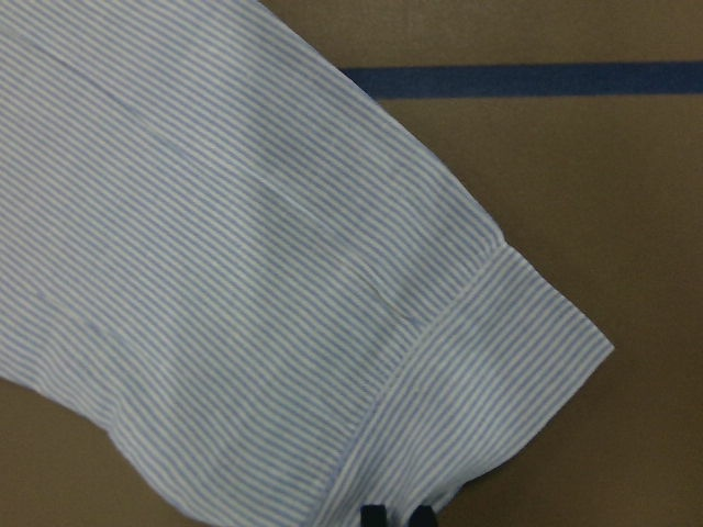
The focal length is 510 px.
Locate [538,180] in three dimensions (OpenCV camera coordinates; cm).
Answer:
(5.7, -2.5, 15.6)

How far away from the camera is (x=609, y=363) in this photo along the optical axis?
0.506 feet

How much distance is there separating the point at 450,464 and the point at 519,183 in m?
0.088

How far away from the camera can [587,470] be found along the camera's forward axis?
155 millimetres

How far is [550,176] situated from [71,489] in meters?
0.185

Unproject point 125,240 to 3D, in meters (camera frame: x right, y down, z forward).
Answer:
(-0.075, -0.007, 0.168)

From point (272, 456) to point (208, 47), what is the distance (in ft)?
0.432

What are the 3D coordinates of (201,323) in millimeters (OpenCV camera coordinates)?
(-49, 20, 163)

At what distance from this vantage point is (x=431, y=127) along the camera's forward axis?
6.26 inches

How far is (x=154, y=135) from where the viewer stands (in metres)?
0.166

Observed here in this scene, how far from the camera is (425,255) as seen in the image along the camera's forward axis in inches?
6.19

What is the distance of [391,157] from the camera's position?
158 millimetres

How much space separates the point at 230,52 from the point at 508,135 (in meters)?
0.092

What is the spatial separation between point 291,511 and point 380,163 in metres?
0.112

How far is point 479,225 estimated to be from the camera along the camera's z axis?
0.155 meters

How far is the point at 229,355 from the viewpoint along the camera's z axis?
0.162 meters

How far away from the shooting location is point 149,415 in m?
0.160

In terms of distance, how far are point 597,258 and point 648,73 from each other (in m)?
0.058
